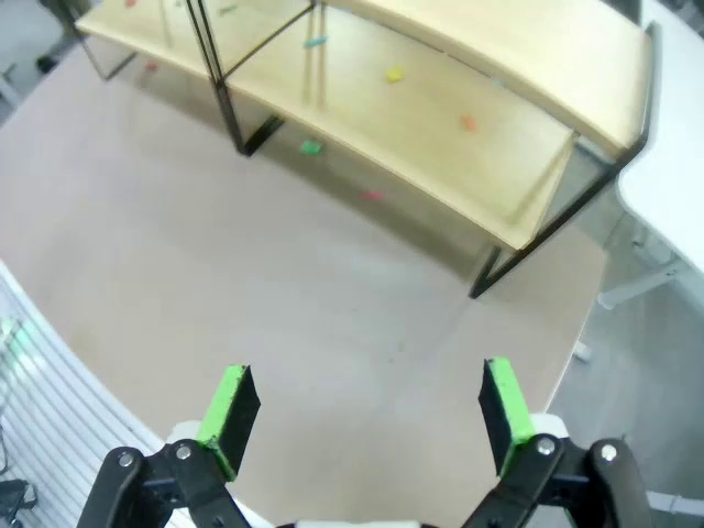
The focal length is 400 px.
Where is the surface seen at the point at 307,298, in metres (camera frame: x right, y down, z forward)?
(-0.057, 0.035, 0.510)

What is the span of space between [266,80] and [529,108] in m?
0.313

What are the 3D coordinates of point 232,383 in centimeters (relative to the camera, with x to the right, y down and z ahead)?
(-3.9, 3.6, 12.1)

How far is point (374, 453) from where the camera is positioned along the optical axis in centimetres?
45.2

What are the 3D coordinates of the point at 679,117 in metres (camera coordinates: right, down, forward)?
(0.812, -0.384, 0.684)

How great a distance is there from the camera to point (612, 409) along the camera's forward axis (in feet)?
4.376

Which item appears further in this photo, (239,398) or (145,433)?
(145,433)

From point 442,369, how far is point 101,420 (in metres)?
0.586

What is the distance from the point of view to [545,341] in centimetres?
49.6

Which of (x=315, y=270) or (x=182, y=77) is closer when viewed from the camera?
(x=315, y=270)

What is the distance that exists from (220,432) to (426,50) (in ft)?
1.612

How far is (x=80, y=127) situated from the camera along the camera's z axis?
59.8cm

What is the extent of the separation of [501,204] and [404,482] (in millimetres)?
344

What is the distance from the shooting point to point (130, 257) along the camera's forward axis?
20.57 inches

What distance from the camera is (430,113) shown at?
40.6cm

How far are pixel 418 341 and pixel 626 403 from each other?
4.786 ft

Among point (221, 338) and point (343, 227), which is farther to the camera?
point (343, 227)

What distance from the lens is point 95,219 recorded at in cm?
54.1

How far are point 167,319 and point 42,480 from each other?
19.29 inches

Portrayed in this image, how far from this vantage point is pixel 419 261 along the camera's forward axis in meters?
0.528

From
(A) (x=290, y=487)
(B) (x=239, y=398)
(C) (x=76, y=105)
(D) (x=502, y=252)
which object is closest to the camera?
(B) (x=239, y=398)

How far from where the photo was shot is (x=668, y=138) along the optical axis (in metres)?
0.662

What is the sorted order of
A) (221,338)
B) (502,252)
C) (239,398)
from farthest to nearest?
(502,252)
(221,338)
(239,398)
